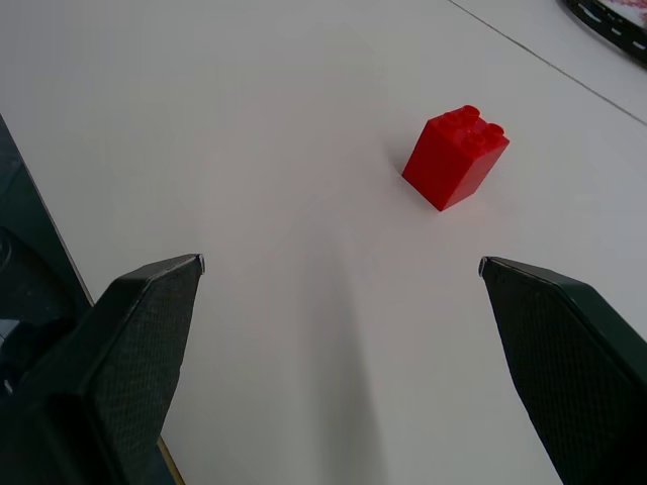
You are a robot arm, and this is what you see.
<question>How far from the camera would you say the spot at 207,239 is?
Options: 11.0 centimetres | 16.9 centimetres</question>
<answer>16.9 centimetres</answer>
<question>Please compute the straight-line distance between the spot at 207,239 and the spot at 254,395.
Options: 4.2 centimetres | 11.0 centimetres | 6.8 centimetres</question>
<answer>6.8 centimetres</answer>
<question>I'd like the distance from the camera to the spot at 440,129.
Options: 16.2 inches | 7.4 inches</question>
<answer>7.4 inches</answer>
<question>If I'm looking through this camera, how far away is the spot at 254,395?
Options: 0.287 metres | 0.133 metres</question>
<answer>0.133 metres</answer>
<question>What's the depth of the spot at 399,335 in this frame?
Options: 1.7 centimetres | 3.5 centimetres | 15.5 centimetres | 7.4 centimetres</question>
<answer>15.5 centimetres</answer>
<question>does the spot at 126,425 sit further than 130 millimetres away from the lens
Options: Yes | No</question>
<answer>No</answer>
